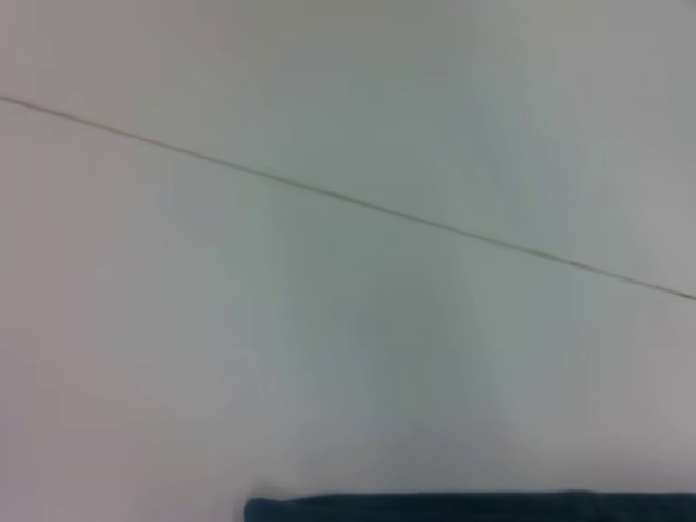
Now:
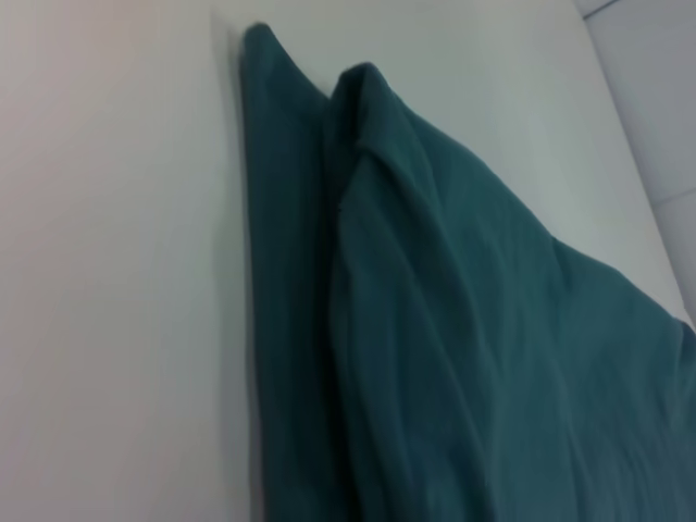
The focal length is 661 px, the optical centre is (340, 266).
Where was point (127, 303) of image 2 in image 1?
out of view
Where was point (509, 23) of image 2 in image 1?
[627, 146]
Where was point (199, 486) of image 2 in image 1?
out of view
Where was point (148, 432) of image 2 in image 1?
out of view
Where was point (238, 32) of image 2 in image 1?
[246, 488]
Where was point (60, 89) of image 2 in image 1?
out of view
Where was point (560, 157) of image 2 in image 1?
out of view
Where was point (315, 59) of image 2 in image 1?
[347, 442]
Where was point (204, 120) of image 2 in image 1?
out of view
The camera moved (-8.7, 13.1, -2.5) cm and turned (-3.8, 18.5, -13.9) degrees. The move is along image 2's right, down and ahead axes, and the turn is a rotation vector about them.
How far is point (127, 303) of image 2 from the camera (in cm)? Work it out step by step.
Same point in image 1: out of view, so can't triangulate
Depth ≈ 15.8 cm
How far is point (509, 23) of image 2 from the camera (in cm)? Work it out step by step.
Same point in image 1: (627, 146)
Lens distortion: small
With the camera's turn undone = (627, 146) rotated by (3.8, -18.5, 13.9) degrees = (424, 155)
Parallax in y = 155 - 23 = 132 px
Pixels from centre = 155 - 266 = -111 px
Depth = (focal length × move down - pixels from centre × move ahead) / parallax = (661 × 13.1 - (-111) × (-2.5)) / 132 = (8659.1 - 277.5) / 132 = 8381.6 / 132 = 63.5 cm
